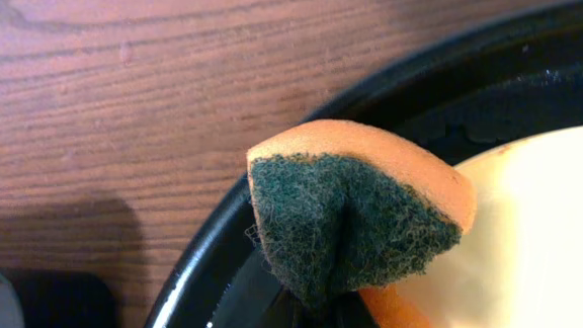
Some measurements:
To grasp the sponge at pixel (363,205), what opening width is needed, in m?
0.050 meters
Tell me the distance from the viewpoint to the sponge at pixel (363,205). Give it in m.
0.073 meters
